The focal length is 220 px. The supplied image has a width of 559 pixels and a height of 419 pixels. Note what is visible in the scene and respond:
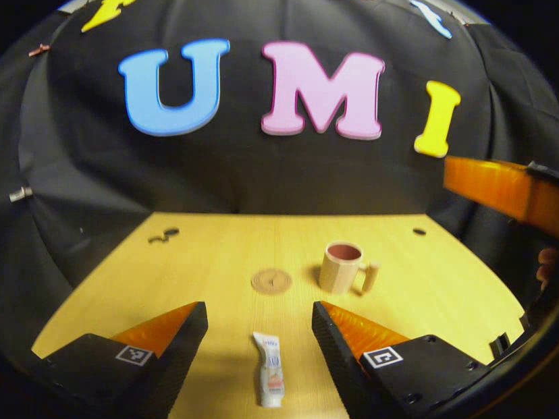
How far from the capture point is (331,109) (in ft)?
1.714

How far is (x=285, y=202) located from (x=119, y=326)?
1.976 ft

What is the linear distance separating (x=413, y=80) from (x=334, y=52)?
0.270m

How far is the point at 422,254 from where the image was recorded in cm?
56.9

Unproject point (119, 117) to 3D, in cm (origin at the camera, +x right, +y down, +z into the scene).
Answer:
(-46.5, -31.5, 45.3)

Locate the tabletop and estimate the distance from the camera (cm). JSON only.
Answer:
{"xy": [209, 258], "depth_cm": 51.9}

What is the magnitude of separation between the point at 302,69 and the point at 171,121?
38.5 cm

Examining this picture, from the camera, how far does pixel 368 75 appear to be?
18.24 inches

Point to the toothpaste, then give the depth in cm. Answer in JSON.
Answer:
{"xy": [270, 370], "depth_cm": 24.0}

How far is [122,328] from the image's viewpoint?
267 millimetres

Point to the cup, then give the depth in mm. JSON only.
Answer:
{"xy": [341, 268], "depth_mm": 387}

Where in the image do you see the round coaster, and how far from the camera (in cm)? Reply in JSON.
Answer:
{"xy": [271, 281], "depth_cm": 46.0}

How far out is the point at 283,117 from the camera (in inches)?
20.83

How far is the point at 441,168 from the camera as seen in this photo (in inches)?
24.88

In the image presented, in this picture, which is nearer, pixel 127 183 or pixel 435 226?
pixel 127 183

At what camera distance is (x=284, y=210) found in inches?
28.12

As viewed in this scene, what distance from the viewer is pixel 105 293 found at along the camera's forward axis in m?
0.330

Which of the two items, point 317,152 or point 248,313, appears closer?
point 248,313

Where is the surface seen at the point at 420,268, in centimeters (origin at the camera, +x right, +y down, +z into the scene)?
(40.5, 18.7, 50.3)

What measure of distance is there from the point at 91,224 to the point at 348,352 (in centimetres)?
81.1

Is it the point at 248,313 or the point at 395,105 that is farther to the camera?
the point at 395,105
